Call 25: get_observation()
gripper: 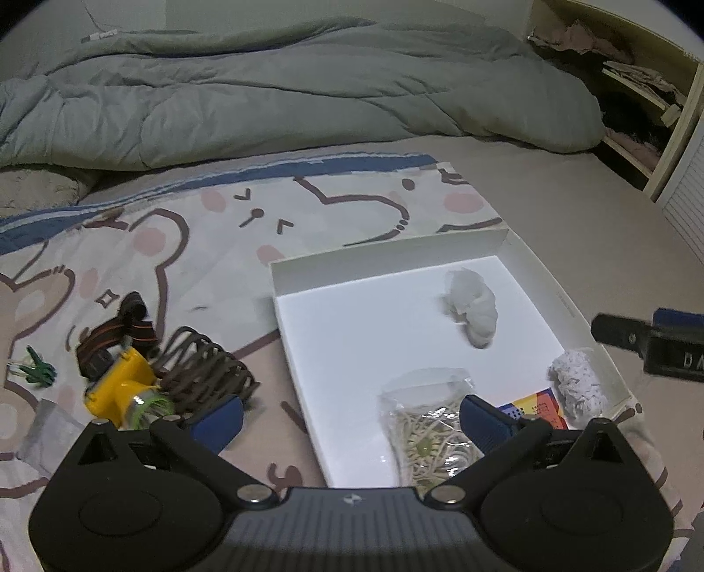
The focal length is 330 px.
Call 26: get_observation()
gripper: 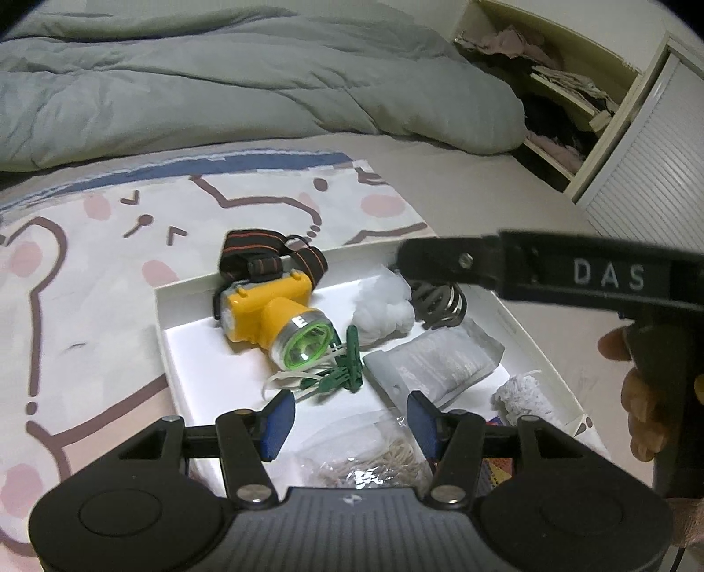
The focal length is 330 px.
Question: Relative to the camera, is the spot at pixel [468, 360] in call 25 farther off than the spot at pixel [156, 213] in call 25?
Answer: No.

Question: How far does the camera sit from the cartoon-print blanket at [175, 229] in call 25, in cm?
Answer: Roughly 37.8 cm.

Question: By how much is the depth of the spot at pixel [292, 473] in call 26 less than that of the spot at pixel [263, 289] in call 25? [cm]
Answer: 14.4 cm.

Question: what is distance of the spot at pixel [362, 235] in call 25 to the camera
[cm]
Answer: Roughly 43.1 cm.

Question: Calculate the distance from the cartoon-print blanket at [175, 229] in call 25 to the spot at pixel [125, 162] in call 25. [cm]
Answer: Roughly 27.8 cm.

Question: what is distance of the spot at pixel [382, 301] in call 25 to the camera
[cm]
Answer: Roughly 36.0 cm.

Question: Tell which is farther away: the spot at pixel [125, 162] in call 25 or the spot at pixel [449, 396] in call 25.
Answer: The spot at pixel [125, 162] in call 25.

